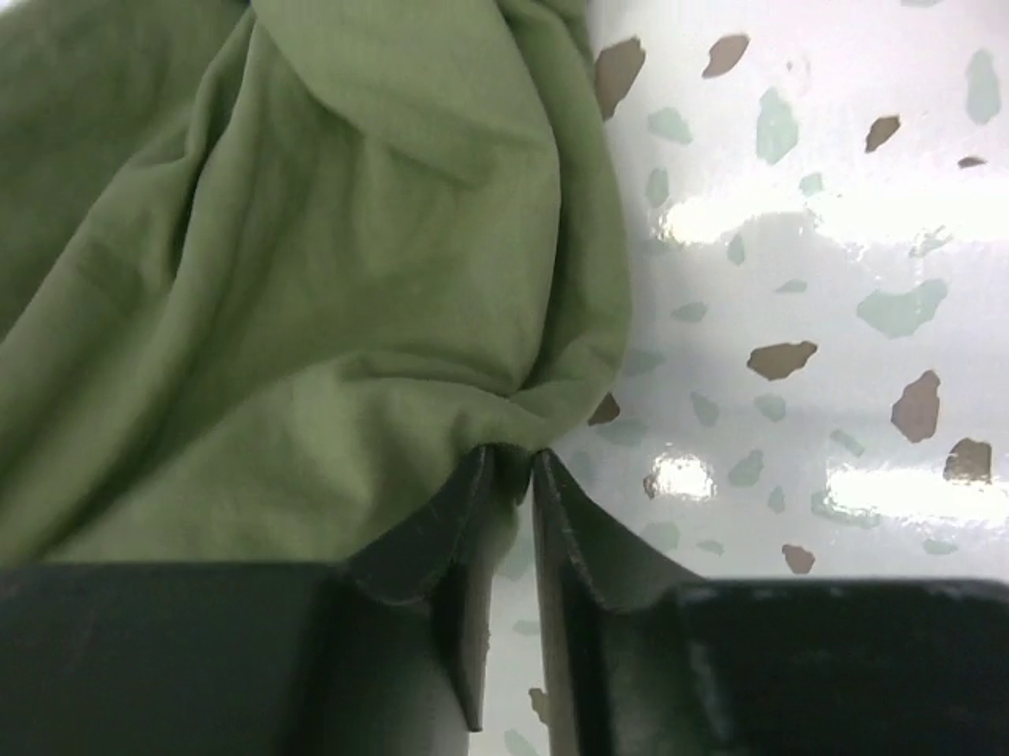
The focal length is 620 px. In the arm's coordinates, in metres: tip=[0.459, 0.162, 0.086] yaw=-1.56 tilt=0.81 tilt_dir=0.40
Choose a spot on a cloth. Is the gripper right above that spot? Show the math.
Cloth: pixel (312, 260)
Where the gripper would land: (523, 454)
Offset right in the image ≈ -0.087 m
Offset up in the image ≈ 0.052 m
Image right, in the arm's axes = (cos(yaw), sin(yaw)) = (cos(-1.56), sin(-1.56)) = (0.011, -1.000)
Image up, in the arm's axes = (-sin(yaw), cos(yaw)) = (1.000, 0.011)
Move = offset right · image right + offset up · image up = -0.087 · (0.011, -1.000) + 0.052 · (1.000, 0.011) = (0.051, 0.088) m
Goal = tip + move = (0.459, 0.162) + (0.051, 0.088) = (0.510, 0.250) m
Length of the move = √(0.051² + 0.088²) = 0.102 m
Lined up (within 0.02 m)? 0.102 ≥ 0.02, so no
